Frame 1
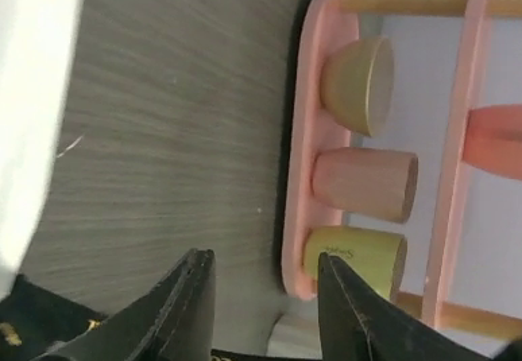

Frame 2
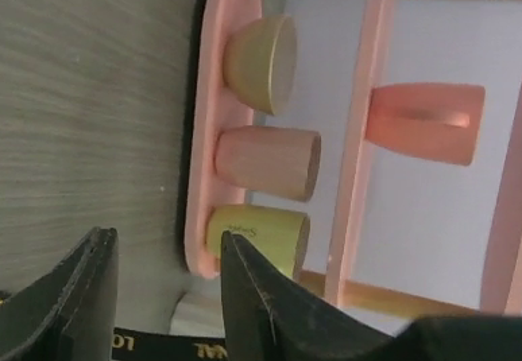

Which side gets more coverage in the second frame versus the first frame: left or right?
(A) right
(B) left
(A) right
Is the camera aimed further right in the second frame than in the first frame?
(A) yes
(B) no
(A) yes
